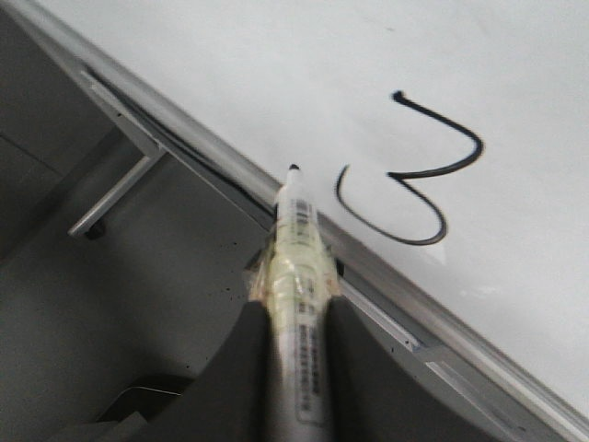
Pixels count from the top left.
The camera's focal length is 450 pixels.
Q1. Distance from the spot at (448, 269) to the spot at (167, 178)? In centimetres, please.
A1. The distance is about 112.4 centimetres.

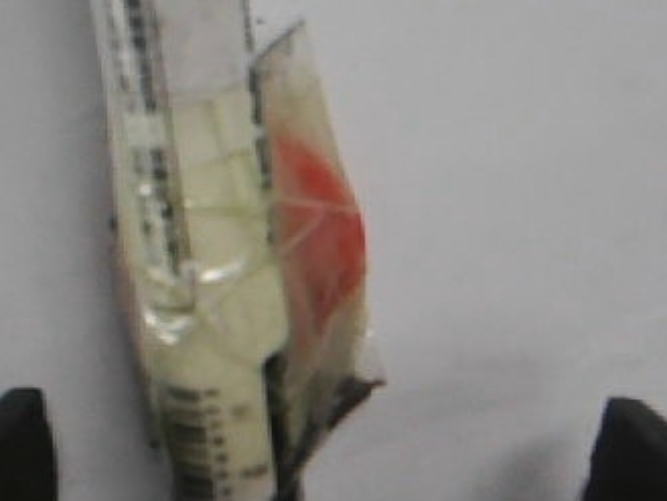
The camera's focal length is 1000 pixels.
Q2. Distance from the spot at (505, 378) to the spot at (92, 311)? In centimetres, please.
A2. The distance is about 5.6 centimetres.

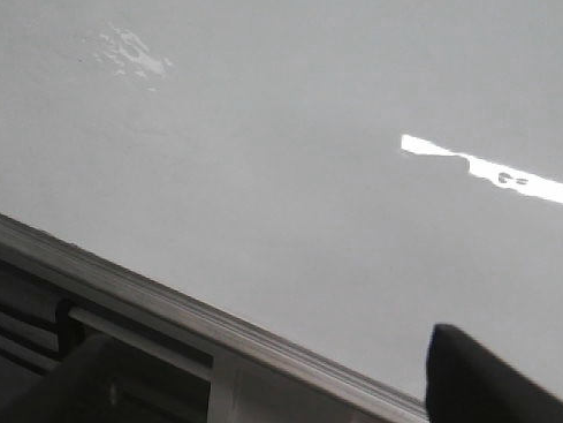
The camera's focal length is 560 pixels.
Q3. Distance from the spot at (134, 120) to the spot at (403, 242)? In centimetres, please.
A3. The distance is about 17.9 centimetres.

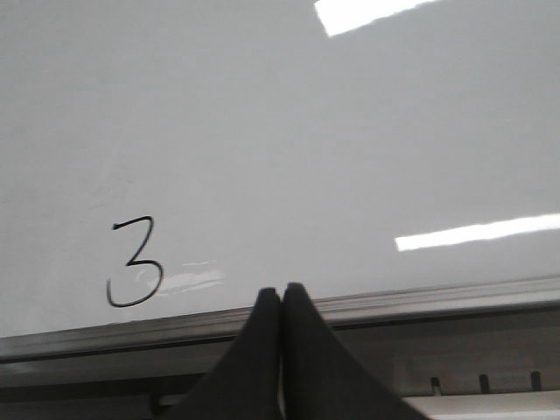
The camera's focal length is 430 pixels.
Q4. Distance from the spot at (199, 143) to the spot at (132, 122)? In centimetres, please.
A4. The distance is about 8.0 centimetres.

